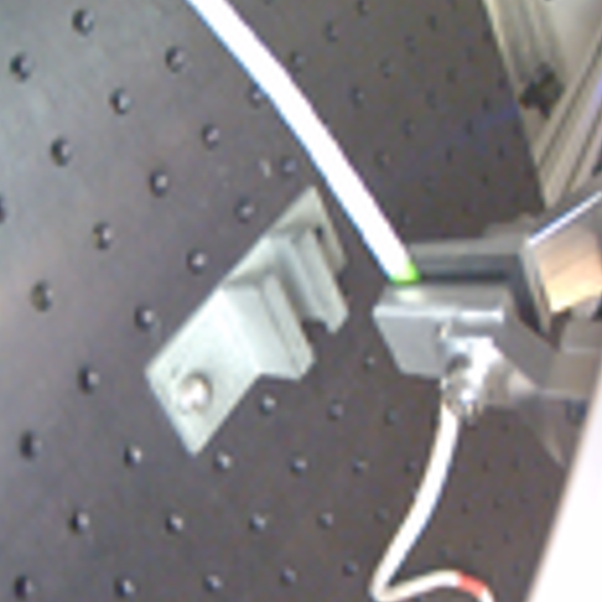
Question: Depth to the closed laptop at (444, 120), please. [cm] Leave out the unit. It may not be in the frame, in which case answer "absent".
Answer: absent

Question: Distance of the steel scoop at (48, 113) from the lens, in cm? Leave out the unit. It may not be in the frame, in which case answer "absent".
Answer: absent

Question: How much distance separates the camera from the fixture at (251, 324), in cm? Leave out the unit. It may not be in the frame, in which case answer "absent".
Answer: 18.4

